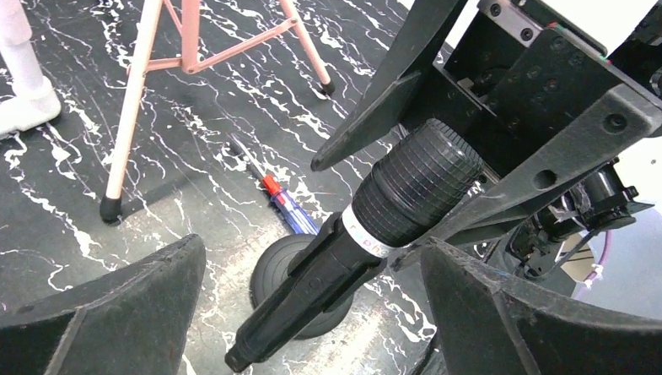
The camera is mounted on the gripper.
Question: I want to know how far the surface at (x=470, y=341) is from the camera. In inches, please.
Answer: That's 4.0 inches.

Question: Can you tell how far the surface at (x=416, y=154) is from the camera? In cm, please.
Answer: Around 15.8 centimetres.

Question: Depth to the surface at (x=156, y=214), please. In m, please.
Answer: Roughly 0.396 metres from the viewpoint.

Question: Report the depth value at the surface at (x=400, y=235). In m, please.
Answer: The depth is 0.164 metres.

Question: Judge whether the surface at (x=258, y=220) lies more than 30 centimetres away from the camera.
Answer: Yes.

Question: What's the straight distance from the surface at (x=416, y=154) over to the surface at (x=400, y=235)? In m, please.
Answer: Straight line: 0.036 metres.

